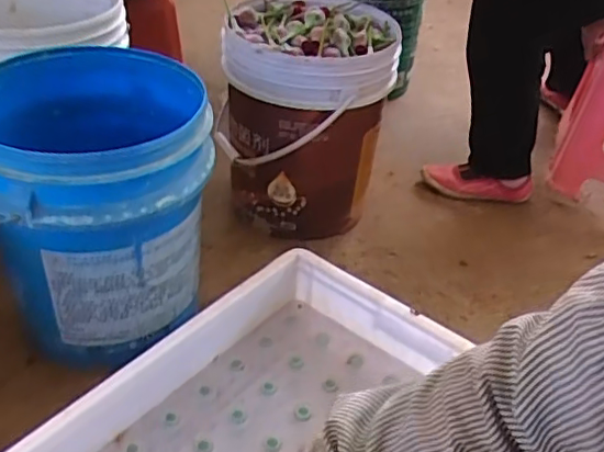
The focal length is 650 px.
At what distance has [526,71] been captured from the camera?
135.1 cm

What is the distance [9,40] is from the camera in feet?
3.13

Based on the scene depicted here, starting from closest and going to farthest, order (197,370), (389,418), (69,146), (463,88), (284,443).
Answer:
(389,418) → (284,443) → (197,370) → (69,146) → (463,88)

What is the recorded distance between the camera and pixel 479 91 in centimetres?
132.6

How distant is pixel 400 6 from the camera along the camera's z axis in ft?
5.14

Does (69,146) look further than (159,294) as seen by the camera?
Yes

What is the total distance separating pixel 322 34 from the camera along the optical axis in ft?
3.54

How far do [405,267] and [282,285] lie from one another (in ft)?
1.05

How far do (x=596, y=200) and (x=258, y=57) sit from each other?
2.671 ft

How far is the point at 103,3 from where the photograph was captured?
3.748 feet

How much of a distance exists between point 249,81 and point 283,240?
0.33 metres

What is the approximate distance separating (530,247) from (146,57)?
81.3 centimetres

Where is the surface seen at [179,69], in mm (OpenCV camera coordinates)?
(-169, -217, 902)

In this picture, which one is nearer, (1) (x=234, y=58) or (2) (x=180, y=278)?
(2) (x=180, y=278)

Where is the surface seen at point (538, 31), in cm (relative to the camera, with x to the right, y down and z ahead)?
(47.5, -39.1, 129.0)

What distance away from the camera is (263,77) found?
3.320 ft

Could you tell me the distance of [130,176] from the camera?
2.437ft

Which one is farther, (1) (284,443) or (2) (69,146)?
(2) (69,146)

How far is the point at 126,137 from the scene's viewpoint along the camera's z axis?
101.7cm

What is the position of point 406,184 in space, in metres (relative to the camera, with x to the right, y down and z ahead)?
(0.232, -0.091, 1.437)

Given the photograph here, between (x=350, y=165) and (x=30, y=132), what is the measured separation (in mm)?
544

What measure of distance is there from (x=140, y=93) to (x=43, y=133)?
0.16 m

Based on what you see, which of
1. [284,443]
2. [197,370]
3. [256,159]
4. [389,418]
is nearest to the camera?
[389,418]
